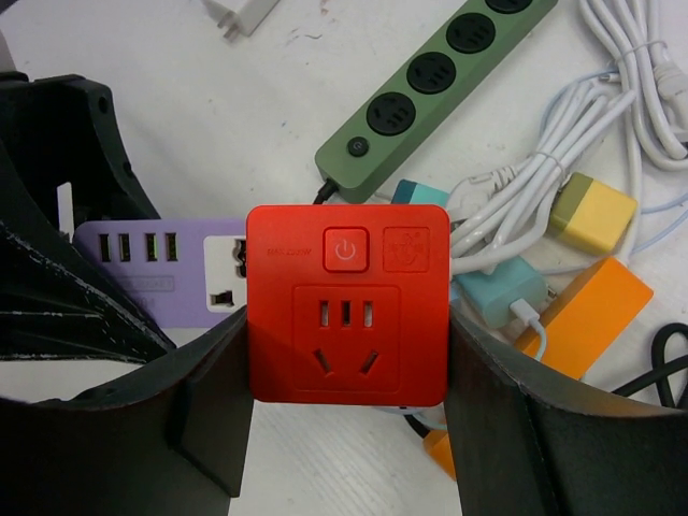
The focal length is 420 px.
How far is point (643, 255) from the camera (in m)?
0.287
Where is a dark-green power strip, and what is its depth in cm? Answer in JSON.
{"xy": [464, 51], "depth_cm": 31.4}
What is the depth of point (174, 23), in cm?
41.0
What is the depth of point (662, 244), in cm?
28.7
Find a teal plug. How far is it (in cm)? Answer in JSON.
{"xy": [514, 280], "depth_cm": 25.3}
